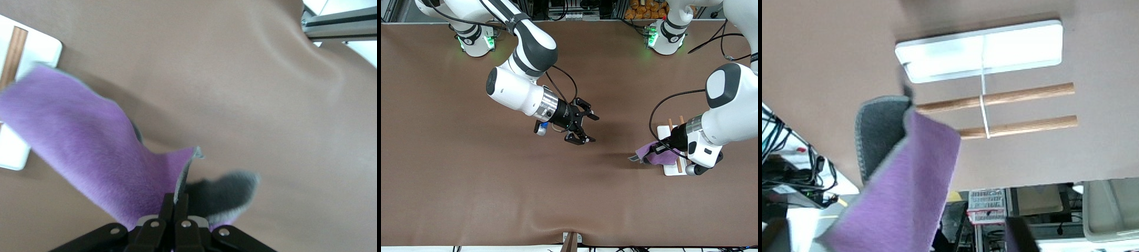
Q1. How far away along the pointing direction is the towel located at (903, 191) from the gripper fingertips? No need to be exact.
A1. 14 cm

